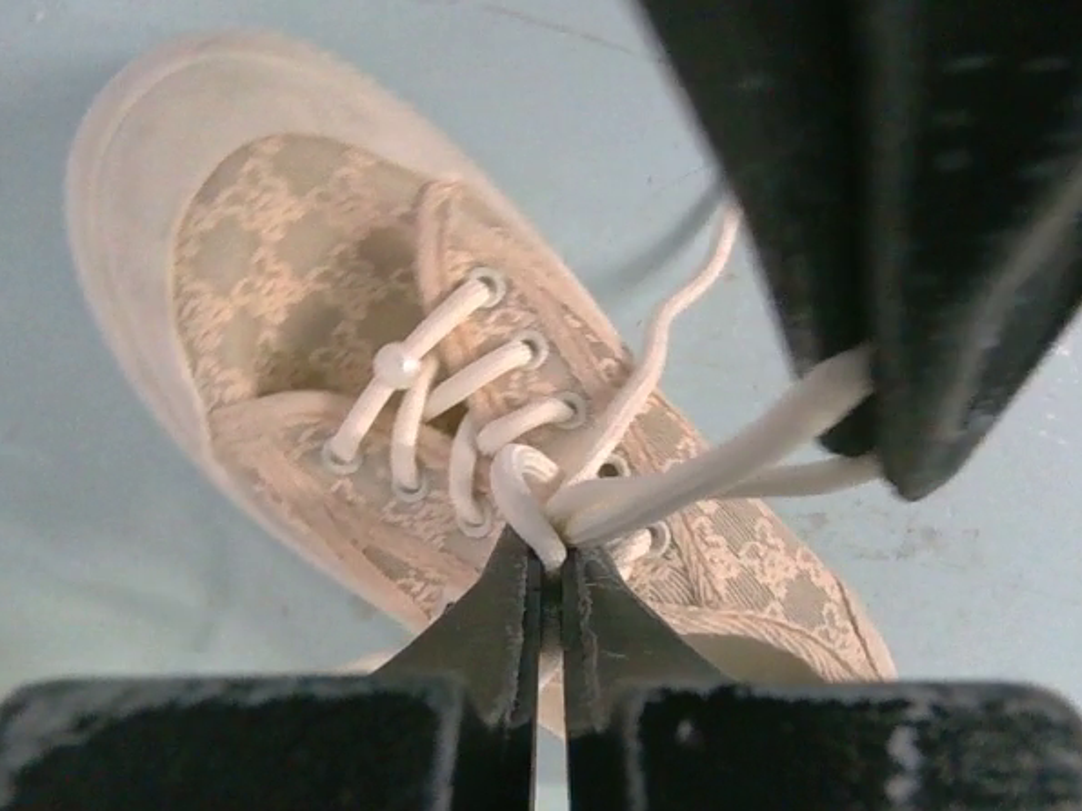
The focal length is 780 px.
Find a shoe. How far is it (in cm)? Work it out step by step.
Pixel: (395, 346)
Endpoints: (397, 619), (549, 249)
Size in pixels = sqrt((549 - 397)^2 + (619 - 249)^2) = 400 px
Physical size: about 8.9 cm
Distance = focal length * physical size / size in pixels = 780 * 8.9 / 400 = 17.4 cm
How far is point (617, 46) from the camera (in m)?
0.223
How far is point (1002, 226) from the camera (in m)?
0.049
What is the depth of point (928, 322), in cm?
6.1
